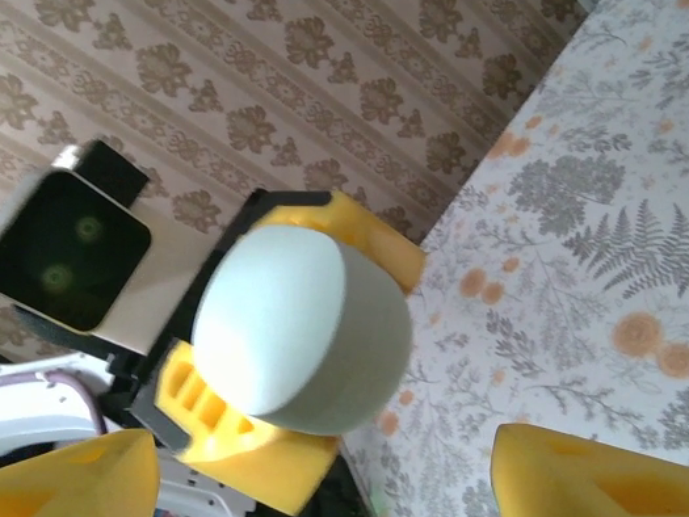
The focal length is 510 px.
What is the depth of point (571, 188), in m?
0.577
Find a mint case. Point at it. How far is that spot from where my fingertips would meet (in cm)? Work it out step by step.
Where the fingertips would meet: pixel (325, 450), depth: about 9.3 cm
Mint case: pixel (302, 328), depth: about 10.1 cm
Forward = object depth - fingertip depth = 10.1 - 9.3 = 0.8 cm
Right of the fingertips: about -0.4 cm
Down from the fingertips: about -2.1 cm
Total distance = sqrt(forward^2 + right^2 + down^2) = sqrt(0.8^2 + (-0.4)^2 + (-2.1)^2) = 2.3 cm
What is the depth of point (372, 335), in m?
0.104
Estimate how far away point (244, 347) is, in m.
0.107
